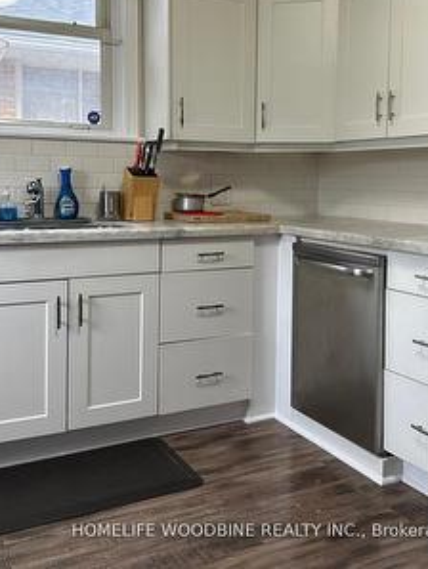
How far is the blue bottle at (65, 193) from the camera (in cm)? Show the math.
Edge pixels: (66, 166), (66, 219)
Real span ≈ 24.4 cm
Span in pixels = 219 − 166 = 53 px
Focal length ≈ 690 px
Depth = focal length × real span / span in pixels = 690 × 24.4 / 53 = 317.7 cm
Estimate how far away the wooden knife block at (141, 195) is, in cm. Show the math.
Edge pixels: (141, 174), (141, 222)
Real span ≈ 21.9 cm
Span in pixels = 222 − 174 = 48 px
Depth = focal length × real span / span in pixels = 690 × 21.9 / 48 = 314.8 cm
